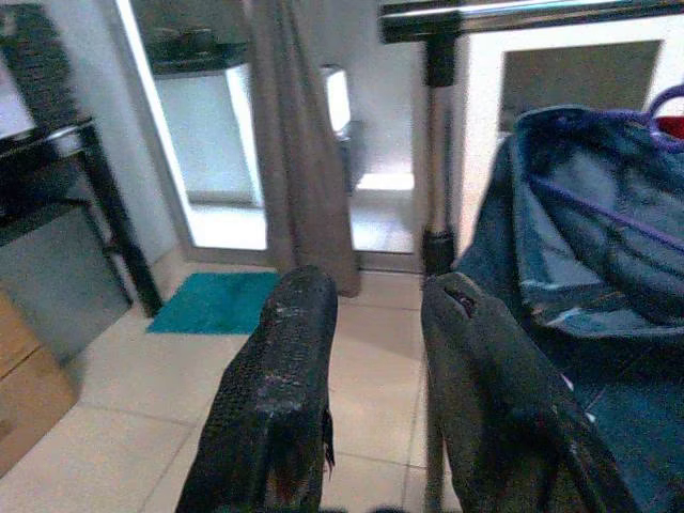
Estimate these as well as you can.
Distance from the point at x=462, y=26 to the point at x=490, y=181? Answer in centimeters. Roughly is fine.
17 centimeters.

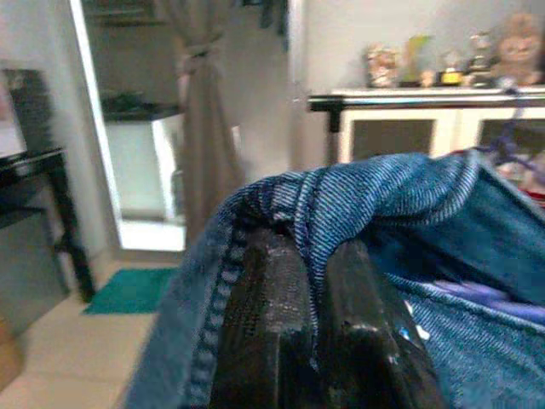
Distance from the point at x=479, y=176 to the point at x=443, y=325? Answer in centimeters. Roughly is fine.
5 centimeters.

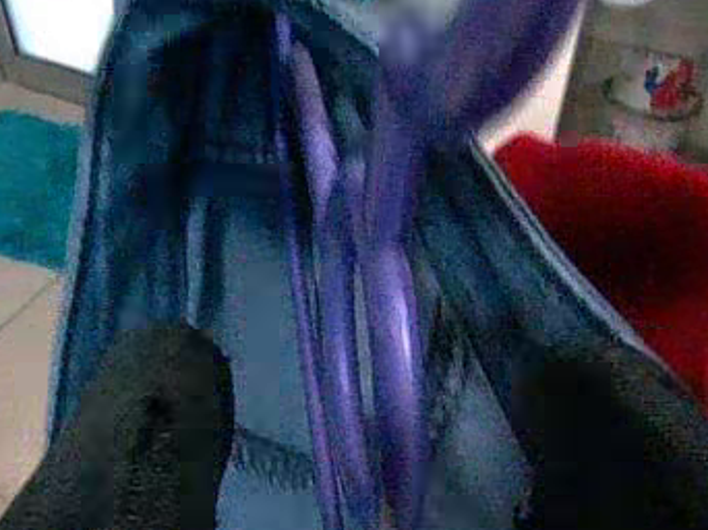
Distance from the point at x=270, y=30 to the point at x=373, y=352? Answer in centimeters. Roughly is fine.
10 centimeters.

